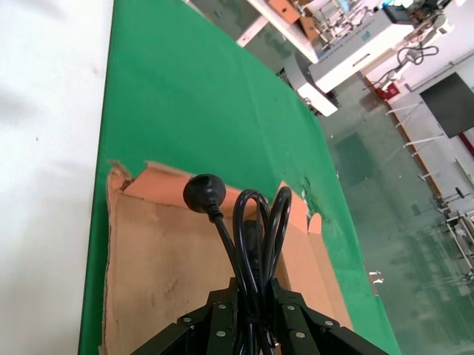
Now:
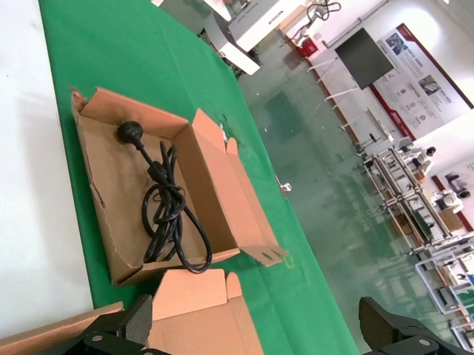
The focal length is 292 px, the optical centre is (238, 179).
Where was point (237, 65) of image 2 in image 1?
[313, 105]
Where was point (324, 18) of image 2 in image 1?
[416, 62]
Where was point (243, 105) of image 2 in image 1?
[328, 163]
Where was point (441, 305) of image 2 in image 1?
out of view
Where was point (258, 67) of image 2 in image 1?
[335, 109]
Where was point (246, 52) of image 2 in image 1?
[325, 94]
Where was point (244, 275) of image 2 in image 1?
out of view
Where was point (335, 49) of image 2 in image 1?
[420, 94]
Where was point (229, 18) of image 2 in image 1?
[315, 61]
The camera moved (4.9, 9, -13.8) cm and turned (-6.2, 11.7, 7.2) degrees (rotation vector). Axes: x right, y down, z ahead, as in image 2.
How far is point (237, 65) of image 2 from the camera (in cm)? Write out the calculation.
In image 1: (313, 105)
Lens distortion: small
Without the rotation = (313, 105) rotated by (6.2, -11.7, -7.2) degrees = (242, 68)
Disparity in x = 242 - 237 = 5 px, too small to triangulate
Depth ≈ 299.1 cm
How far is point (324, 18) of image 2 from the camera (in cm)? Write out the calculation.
In image 1: (416, 62)
Lens distortion: small
Without the rotation = (416, 62) rotated by (6.2, -11.7, -7.2) degrees = (333, 19)
Disparity in x = 333 - 324 = 9 px, too small to triangulate
Depth ≈ 294.4 cm
